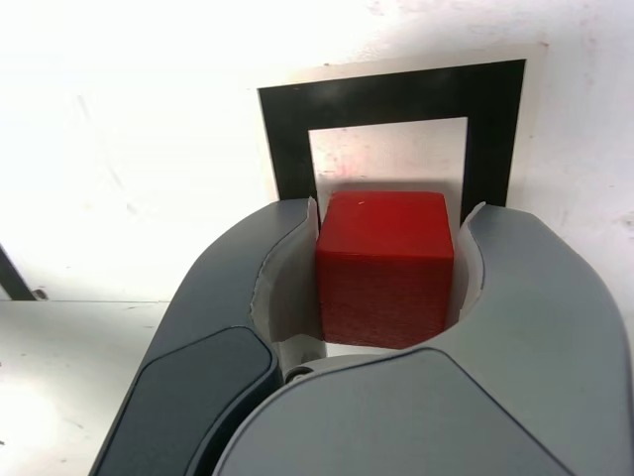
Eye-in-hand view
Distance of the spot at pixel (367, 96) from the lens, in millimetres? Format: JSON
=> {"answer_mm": 147}
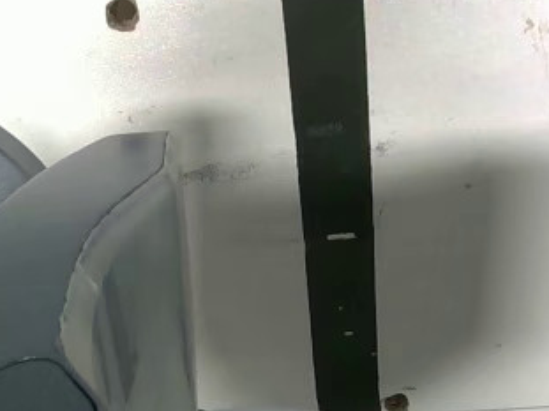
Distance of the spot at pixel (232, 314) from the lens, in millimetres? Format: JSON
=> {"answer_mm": 213}
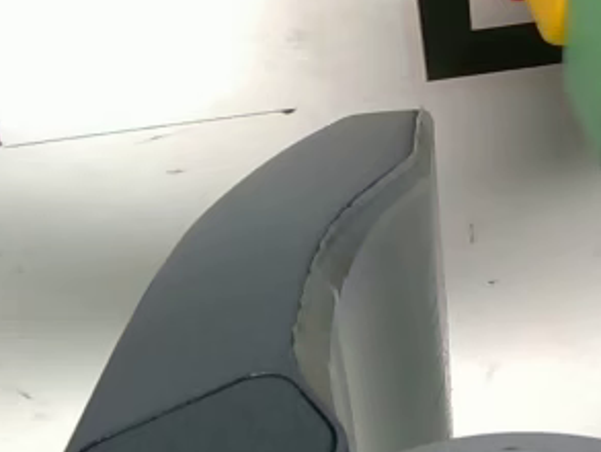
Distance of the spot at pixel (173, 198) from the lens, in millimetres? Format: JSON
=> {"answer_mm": 329}
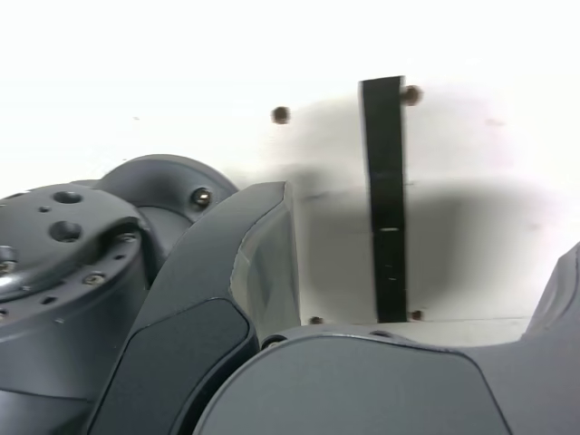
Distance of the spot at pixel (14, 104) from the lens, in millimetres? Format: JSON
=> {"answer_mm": 191}
